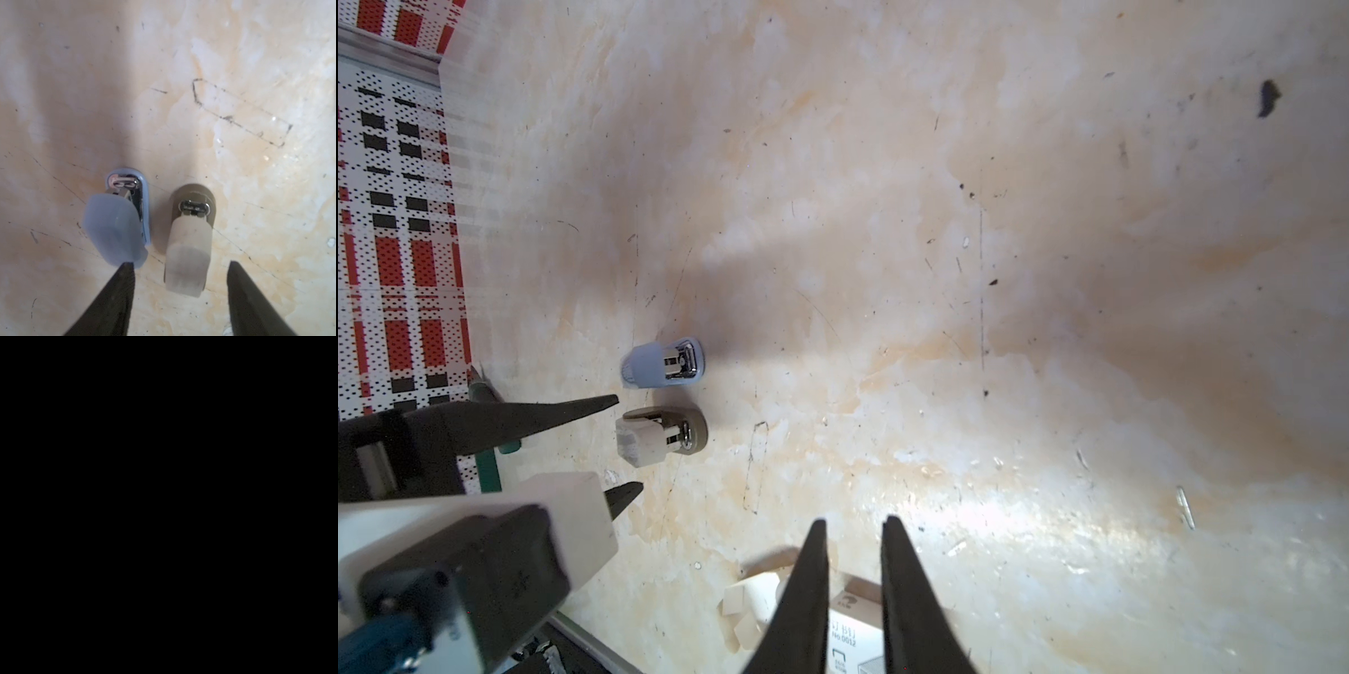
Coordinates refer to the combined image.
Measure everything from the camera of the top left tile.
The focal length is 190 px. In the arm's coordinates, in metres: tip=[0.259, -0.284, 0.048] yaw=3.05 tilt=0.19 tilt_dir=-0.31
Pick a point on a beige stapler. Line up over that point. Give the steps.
Beige stapler: at (187, 238)
Spot straight below the gripper: (179, 272)
Gap right in the image ≈ 0.003 m
Gap up in the image ≈ 0.019 m
Image right, in the arm's axes = (cos(yaw), sin(yaw)) = (cos(3.05), sin(3.05)) = (-0.996, 0.091)
Image up, in the arm's axes = (-sin(yaw), cos(yaw)) = (-0.091, -0.996)
Move = gap right × image right + gap up × image up = 0.003 × (-0.996, 0.091) + 0.019 × (-0.091, -0.996) = (-0.005, -0.019) m
Goal = tip + move = (0.259, -0.284) + (-0.005, -0.019) = (0.254, -0.303) m
Length of the move = √((-0.005)² + (-0.019)²) = 0.01965 m
Lined up before moving (within 0.02 m)? 0.01965 < 0.02, so yes
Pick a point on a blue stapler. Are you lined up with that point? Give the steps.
Blue stapler: at (115, 221)
Spot straight below the gripper: (179, 272)
Gap right in the image ≈ -0.033 m
Gap up in the image ≈ 0.023 m
Image right, in the arm's axes = (cos(yaw), sin(yaw)) = (cos(3.05), sin(3.05)) = (-0.996, 0.091)
Image up, in the arm's axes = (-sin(yaw), cos(yaw)) = (-0.091, -0.996)
Move = gap right × image right + gap up × image up = -0.033 × (-0.996, 0.091) + 0.023 × (-0.091, -0.996) = (0.031, -0.026) m
Goal = tip + move = (0.259, -0.284) + (0.031, -0.026) = (0.290, -0.310) m
Length of the move = √(0.031² + (-0.026)²) = 0.040 m
Lined up (within 0.02 m)? 0.040 ≥ 0.02, so no
